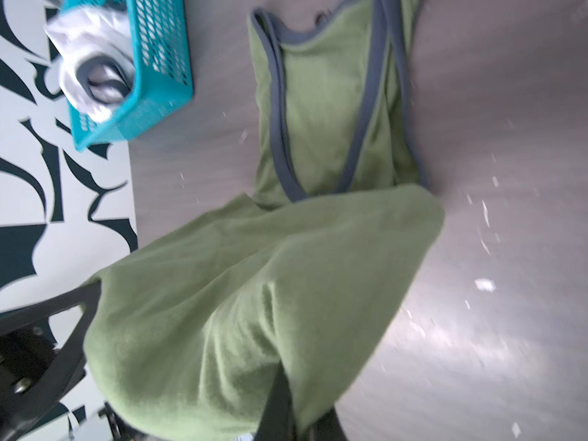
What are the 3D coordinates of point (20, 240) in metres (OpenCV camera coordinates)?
(-0.582, 0.039, 0.541)

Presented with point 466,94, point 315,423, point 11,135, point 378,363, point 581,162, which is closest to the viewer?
point 315,423

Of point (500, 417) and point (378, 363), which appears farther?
point (378, 363)

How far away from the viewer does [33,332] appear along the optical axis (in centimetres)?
17.0

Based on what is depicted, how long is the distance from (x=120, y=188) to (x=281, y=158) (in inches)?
22.35

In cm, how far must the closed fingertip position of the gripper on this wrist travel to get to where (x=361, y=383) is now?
24.6

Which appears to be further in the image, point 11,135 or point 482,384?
point 11,135

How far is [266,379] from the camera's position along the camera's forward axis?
0.293 ft

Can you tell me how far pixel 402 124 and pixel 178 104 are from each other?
396 millimetres

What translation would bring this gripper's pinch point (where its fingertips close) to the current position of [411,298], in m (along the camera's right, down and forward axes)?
(0.116, 0.023, 0.150)

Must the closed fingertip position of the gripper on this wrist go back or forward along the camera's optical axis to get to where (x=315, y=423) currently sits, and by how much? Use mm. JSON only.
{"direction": "back", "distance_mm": 31}

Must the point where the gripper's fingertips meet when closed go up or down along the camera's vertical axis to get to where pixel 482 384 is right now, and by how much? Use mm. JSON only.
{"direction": "down", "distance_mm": 85}

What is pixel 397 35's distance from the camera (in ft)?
0.748

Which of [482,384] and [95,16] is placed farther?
[95,16]

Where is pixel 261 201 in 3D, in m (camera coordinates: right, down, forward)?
(-0.045, -0.024, 0.347)

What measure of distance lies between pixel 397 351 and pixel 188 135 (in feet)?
1.523

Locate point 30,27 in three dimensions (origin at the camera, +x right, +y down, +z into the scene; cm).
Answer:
(-55.2, -38.1, 53.6)

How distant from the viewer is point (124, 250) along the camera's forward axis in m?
0.689

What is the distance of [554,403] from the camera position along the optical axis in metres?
0.184

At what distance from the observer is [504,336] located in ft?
0.656

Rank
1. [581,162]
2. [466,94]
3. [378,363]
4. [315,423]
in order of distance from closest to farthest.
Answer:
[315,423], [581,162], [466,94], [378,363]

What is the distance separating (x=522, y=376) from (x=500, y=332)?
3.4cm

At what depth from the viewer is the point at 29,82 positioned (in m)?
0.538

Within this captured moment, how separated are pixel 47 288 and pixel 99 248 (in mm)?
122

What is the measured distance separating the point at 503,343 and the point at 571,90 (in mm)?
185

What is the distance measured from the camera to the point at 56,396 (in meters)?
0.159

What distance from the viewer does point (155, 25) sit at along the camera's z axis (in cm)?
38.3
